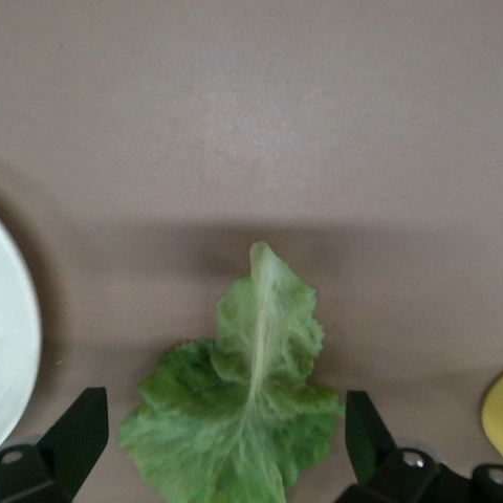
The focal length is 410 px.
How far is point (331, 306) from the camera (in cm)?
23.2
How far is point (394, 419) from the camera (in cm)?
24.4
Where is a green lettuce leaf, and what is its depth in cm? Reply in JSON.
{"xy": [230, 421], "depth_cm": 22.3}
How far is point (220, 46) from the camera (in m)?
0.21
